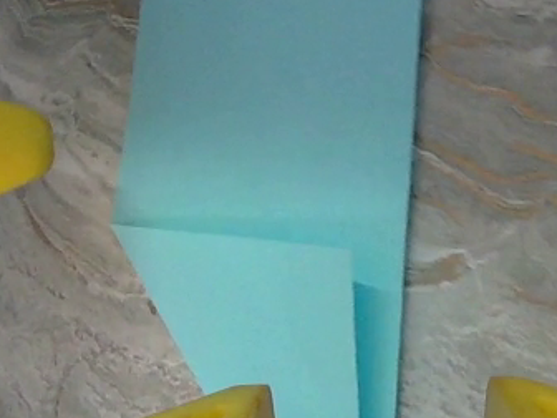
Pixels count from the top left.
Q1. Find the depth of point (551, 48).
(a) 13.4 centimeters
(b) 7.1 centimeters
A1. a

Q2. Which of these two is further from the camera: point (334, 382), point (556, 282)?
(a) point (556, 282)
(b) point (334, 382)
A2. b

Q3. Estimate the distance between the camera and point (141, 304).
(a) 32.2 centimeters
(b) 20.1 centimeters
(c) 7.8 centimeters
(d) 12.5 centimeters
A3. b

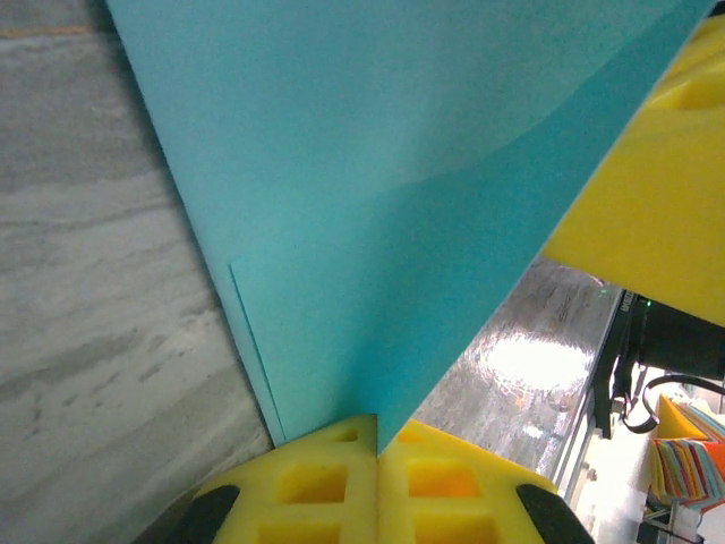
Q4. Find the depth of point (314, 359).
(a) 4.4 centimeters
(b) 8.3 centimeters
A4. b

Q5. Which of these two is further from the camera: point (466, 222), point (675, 334)?
(a) point (466, 222)
(b) point (675, 334)
A5. b

Q6. Estimate the distance between the camera and point (249, 253).
(a) 7.0 centimeters
(b) 30.3 centimeters
(c) 14.6 centimeters
A6. a

